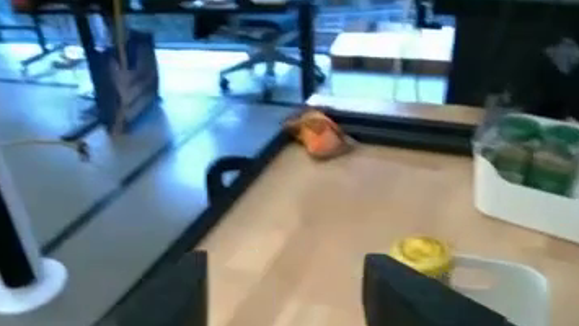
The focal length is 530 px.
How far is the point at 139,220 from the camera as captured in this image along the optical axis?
224.1 cm

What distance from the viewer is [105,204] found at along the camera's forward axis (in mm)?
2374

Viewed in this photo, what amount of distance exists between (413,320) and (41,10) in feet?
9.139

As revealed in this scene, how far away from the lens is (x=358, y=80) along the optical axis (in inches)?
128.81

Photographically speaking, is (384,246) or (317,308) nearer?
(317,308)

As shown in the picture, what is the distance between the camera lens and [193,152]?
274.8 centimetres

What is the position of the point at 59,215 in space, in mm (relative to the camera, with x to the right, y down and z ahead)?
(-1058, 243, 2311)

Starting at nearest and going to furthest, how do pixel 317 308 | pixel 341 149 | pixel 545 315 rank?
pixel 545 315
pixel 317 308
pixel 341 149

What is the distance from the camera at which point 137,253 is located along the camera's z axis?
2050 millimetres

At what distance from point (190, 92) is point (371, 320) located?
3.490m

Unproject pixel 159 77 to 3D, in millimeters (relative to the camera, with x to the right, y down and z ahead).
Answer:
(-844, -549, 3347)

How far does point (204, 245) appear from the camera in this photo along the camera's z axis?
66.6 centimetres

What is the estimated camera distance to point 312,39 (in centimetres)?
251.6

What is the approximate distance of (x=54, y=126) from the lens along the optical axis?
10.323ft

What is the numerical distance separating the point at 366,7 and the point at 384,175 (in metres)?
3.006

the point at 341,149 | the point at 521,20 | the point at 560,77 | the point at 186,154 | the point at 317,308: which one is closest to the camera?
the point at 317,308

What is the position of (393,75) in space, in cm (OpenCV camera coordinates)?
(59.5, -50.6, 320.5)

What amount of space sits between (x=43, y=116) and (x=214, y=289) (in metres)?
3.136

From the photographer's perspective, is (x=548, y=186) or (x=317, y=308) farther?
(x=548, y=186)

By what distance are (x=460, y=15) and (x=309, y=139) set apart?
0.509 m

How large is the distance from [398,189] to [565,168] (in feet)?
0.663

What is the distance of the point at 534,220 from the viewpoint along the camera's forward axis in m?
0.648

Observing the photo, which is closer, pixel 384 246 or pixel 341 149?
pixel 384 246
